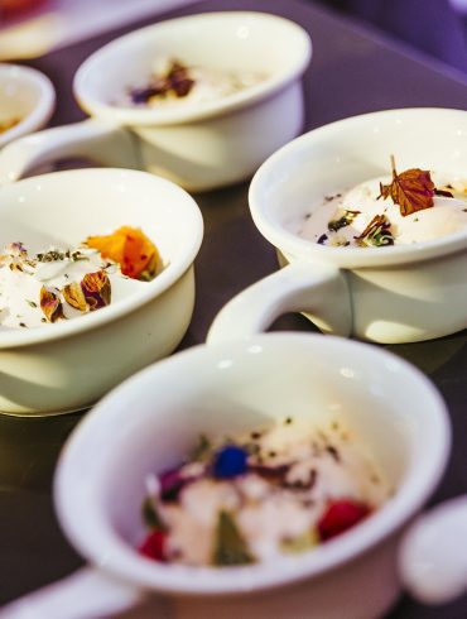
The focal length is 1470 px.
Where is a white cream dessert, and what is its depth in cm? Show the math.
Position in the image: (261, 497)
Opposite edges: (148, 524), (375, 466)
Span in the image = sqrt((375 - 148)^2 + (524 - 466)^2) = 234 px
True span: about 5.9 cm
Distance = focal length * true span / span in the image = 1470 * 5.9 / 234 = 37.1 cm
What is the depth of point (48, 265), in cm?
47.3
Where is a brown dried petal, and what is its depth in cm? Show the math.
Position in the image: (409, 190)
Opposite edges: (380, 185), (433, 193)
Span in the image = sqrt((433 - 380)^2 + (193 - 185)^2) = 54 px
True span: about 1.7 cm
Distance = focal length * true span / span in the image = 1470 * 1.7 / 54 = 46.3 cm
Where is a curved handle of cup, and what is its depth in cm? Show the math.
Position in the image: (288, 298)
Opposite edges: (215, 318), (347, 288)
Span in the image = sqrt((347 - 215)^2 + (318 - 288)^2) = 135 px
True span: about 4.0 cm
Distance = focal length * true span / span in the image = 1470 * 4.0 / 135 = 43.6 cm
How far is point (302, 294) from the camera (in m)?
0.429
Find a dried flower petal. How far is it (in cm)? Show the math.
Position in the image: (129, 252)
Opposite edges: (90, 236), (158, 267)
Span in the image = sqrt((158 - 90)^2 + (267 - 236)^2) = 75 px
True span: about 2.5 cm
Distance = focal length * true span / span in the image = 1470 * 2.5 / 75 = 49.0 cm
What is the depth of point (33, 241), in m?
0.515
